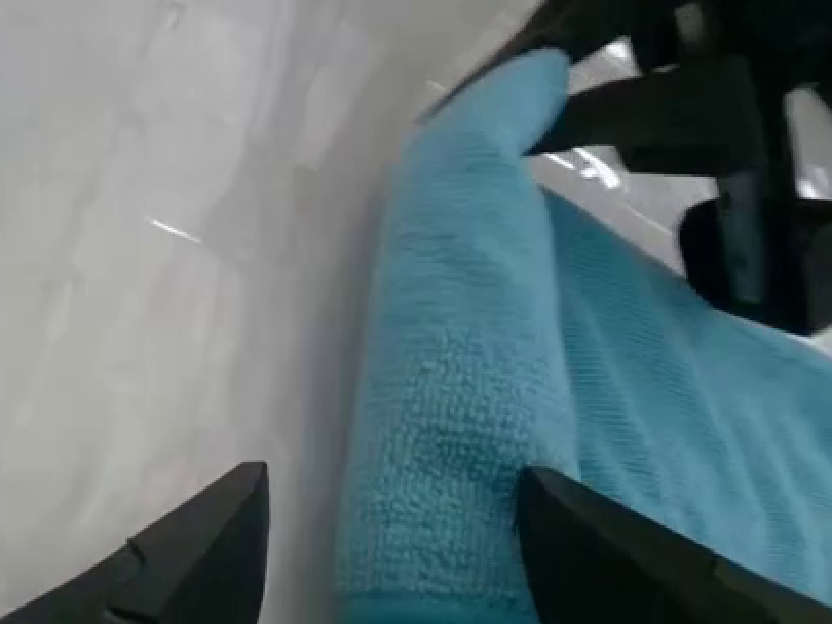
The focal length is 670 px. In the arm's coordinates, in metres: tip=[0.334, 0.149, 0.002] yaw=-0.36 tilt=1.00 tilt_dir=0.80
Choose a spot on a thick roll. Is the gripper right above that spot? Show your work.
Thick roll: pixel (455, 444)
Going straight down, the gripper lands at: (390, 491)
Gap right in the picture ≈ 0.009 m
Gap up in the picture ≈ 0.008 m
Picture right, in the arm's axes = (cos(yaw), sin(yaw)) = (cos(-0.36), sin(-0.36)) = (0.936, -0.352)
Picture up, in the arm's axes = (-sin(yaw), cos(yaw)) = (0.352, 0.936)
Move = gap right × picture right + gap up × picture up = 0.009 × (0.936, -0.352) + 0.008 × (0.352, 0.936) = (0.011, 0.004) m
Goal = tip + move = (0.334, 0.149) + (0.011, 0.004) = (0.345, 0.153) m
Length of the move = √(0.011² + 0.004²) = 0.012 m
Lined up (within 0.02 m)? 0.012 < 0.02, so yes
